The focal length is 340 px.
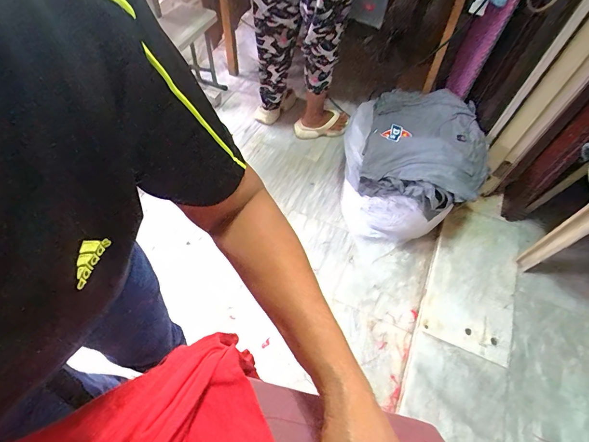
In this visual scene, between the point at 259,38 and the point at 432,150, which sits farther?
the point at 259,38

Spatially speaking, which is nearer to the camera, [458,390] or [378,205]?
[458,390]

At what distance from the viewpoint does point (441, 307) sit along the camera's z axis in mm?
1206

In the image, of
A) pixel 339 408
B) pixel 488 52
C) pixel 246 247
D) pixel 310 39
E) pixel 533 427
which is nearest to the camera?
pixel 339 408

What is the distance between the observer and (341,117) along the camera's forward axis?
5.966ft

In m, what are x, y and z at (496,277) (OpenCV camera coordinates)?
(0.758, 0.213, 1.276)

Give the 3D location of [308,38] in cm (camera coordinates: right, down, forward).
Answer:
(4.9, -64.6, 120.2)

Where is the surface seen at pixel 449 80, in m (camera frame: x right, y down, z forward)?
(0.915, -0.832, 2.006)

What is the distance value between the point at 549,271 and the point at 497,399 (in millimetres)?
647

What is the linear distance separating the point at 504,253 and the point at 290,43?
1203mm

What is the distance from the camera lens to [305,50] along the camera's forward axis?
4.112 ft

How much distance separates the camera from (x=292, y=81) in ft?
5.669

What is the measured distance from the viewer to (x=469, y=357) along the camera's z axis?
1.111 metres

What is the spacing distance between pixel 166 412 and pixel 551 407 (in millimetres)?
1232

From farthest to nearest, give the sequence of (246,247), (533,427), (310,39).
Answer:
(310,39) > (533,427) > (246,247)

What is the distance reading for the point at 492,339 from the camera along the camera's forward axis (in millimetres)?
1143

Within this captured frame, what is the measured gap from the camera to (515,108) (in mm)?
1367

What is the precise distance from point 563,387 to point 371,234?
0.779 m

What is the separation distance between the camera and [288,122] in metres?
1.683

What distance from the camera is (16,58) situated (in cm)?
15.9

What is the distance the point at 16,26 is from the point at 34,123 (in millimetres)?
50

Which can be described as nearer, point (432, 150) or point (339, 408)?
point (339, 408)

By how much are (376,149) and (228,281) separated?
0.783 m
